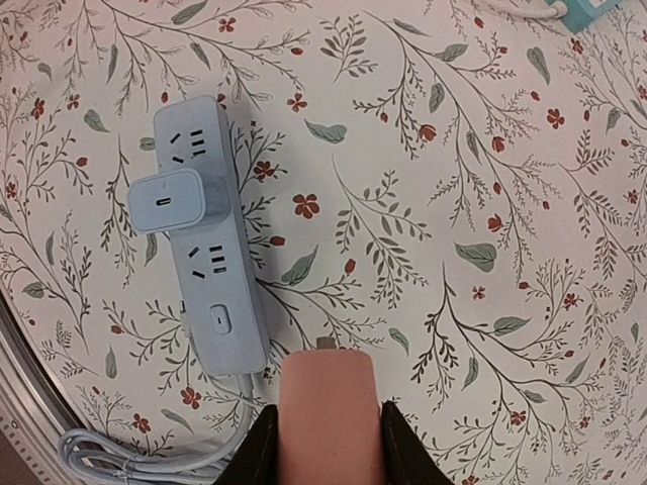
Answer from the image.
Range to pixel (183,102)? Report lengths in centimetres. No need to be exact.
Roughly 19 centimetres from the viewpoint.
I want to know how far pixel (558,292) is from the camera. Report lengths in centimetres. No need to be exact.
Depth: 22 centimetres.
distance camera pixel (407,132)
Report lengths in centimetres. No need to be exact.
About 21 centimetres from the camera.
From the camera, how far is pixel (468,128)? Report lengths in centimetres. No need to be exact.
21 centimetres or so.
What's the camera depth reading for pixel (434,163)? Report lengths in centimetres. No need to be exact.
Around 22 centimetres.
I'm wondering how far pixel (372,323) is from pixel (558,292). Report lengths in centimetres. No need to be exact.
They're about 15 centimetres apart.
